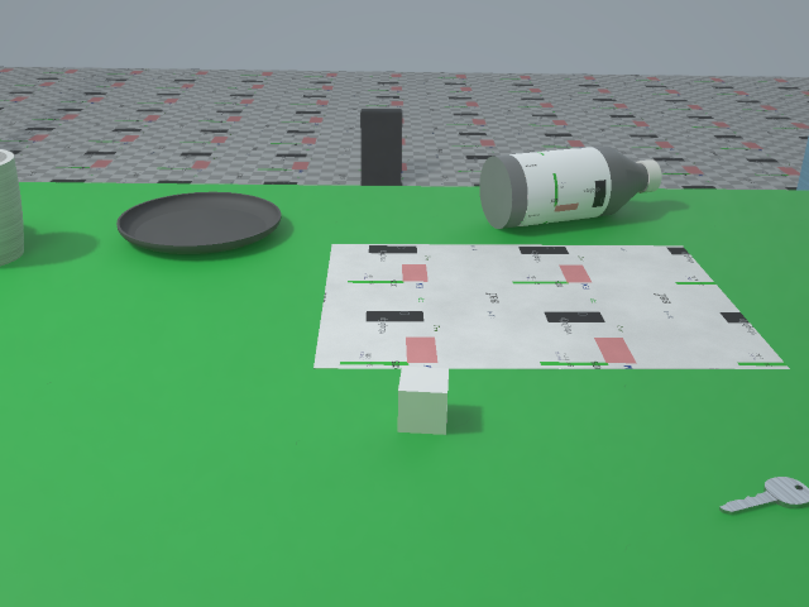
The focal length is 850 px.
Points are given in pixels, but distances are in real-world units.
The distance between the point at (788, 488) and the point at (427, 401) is 7.2 inches.
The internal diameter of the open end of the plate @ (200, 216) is 5.2 inches.
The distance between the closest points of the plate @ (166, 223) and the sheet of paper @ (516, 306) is 2.0 inches.
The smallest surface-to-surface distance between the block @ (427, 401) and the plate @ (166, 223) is 10.1 inches.
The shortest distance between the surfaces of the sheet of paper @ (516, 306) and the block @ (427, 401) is 1.7 inches.
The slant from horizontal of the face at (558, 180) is 61°.
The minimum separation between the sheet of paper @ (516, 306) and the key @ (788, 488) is 4.5 inches.
